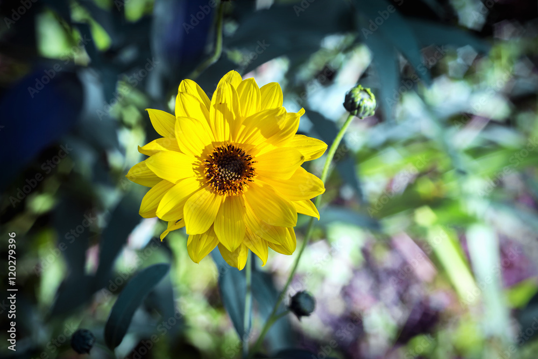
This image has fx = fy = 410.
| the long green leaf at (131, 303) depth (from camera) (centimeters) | 17 |
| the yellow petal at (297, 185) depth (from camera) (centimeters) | 15 |
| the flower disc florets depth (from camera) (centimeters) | 17 |
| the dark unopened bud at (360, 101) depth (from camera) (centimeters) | 16 |
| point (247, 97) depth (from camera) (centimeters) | 15 |
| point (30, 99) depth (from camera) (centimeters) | 20 |
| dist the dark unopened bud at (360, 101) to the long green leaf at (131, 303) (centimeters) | 12 |
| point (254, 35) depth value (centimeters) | 23 |
